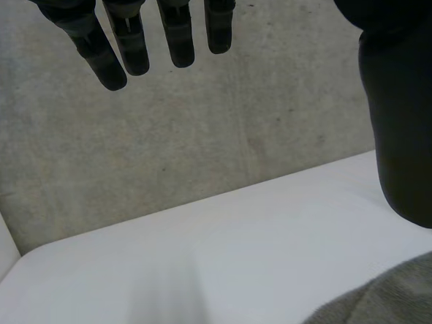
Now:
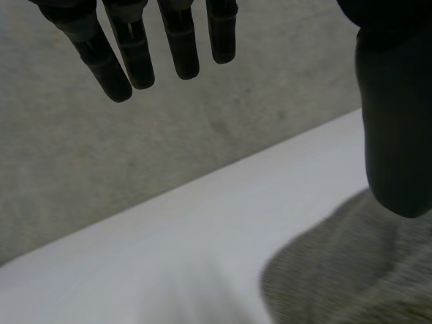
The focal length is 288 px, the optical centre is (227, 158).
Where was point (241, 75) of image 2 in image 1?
[286, 94]
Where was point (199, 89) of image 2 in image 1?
[241, 103]
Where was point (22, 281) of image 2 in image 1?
[50, 275]
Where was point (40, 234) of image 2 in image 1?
[70, 225]
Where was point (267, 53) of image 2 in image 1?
[316, 74]
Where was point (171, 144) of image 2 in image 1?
[205, 155]
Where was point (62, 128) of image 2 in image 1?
[103, 127]
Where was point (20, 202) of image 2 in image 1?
[55, 193]
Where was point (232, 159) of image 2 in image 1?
[264, 177]
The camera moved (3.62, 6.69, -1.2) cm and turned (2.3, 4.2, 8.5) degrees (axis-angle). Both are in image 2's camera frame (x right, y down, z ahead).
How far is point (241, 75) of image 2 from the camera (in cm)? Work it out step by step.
Same point in image 1: (286, 94)
Lens distortion: small
Corrected for the turn = (286, 94) rotated by (-2.3, -4.2, -8.5) degrees = (255, 100)
Shift in y = 100 - 75 = 25 px
Pixels from centre = 100 - 158 = -58 px
Depth = (focal length × move down - pixels from centre × move ahead) / shift = (288 × 6.69 - (-58) × (-1.2)) / 25 = (1926.72 - 69.6) / 25 = 1857.12 / 25 = 74.3 cm
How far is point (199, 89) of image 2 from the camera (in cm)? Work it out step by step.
Same point in image 1: (241, 103)
Lens distortion: small
Corrected for the turn = (241, 103) rotated by (-2.3, -4.2, -8.5) degrees = (213, 115)
Shift in y = 115 - 89 = 26 px
Pixels from centre = 115 - 158 = -43 px
Depth = (focal length × move down - pixels from centre × move ahead) / shift = (288 × 6.69 - (-43) × (-1.2)) / 26 = (1926.72 - 51.6) / 26 = 1875.12 / 26 = 72.1 cm
